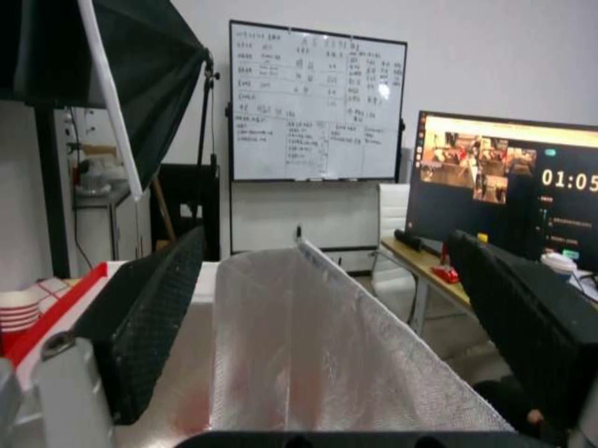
Q1. Along the viewing direction, how far away is point 540,386? Round it.
A1. 8 cm

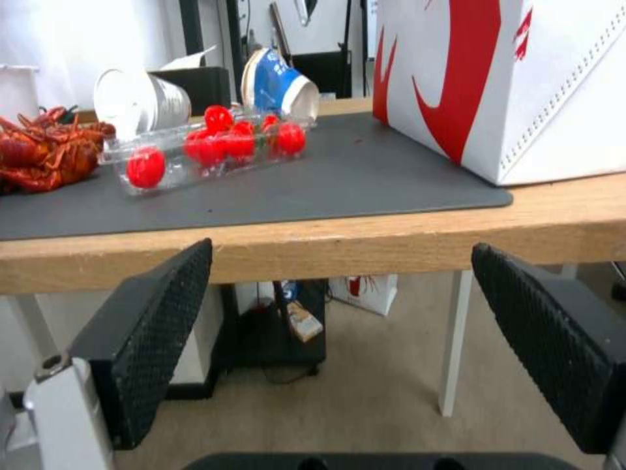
Q2. Along the viewing direction, how far away is point 322,432? Round it.
A2. 97 cm

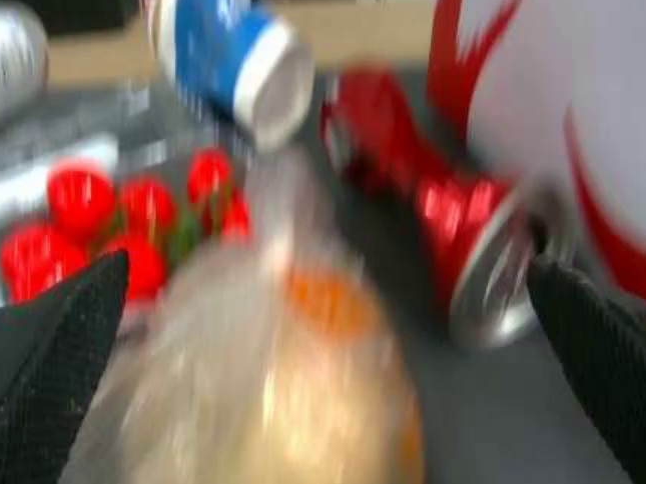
Q3. Along the viewing direction, how far away is point 74,302? Round it.
A3. 9 cm

